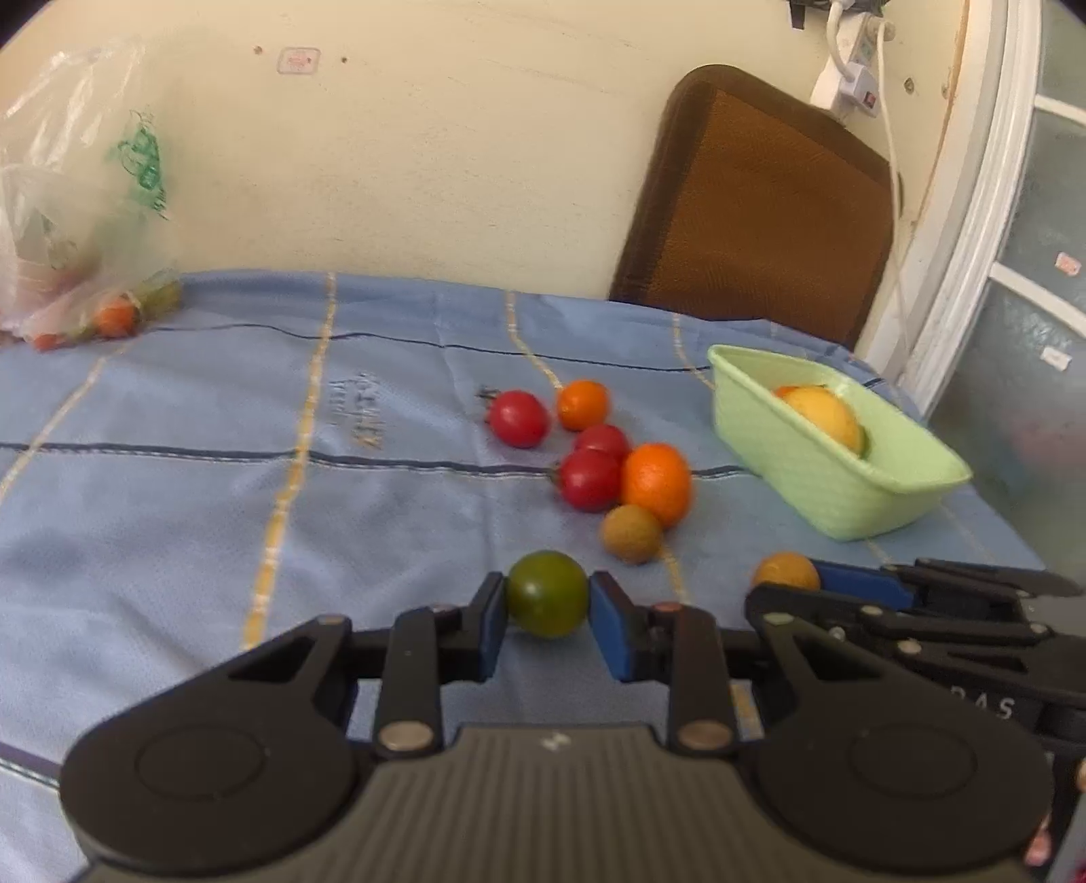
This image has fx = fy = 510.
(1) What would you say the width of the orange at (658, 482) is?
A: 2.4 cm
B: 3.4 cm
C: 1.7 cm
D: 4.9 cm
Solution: B
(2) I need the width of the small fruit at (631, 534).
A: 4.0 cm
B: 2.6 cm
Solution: B
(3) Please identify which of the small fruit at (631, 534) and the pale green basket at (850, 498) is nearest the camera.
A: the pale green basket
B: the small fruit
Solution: B
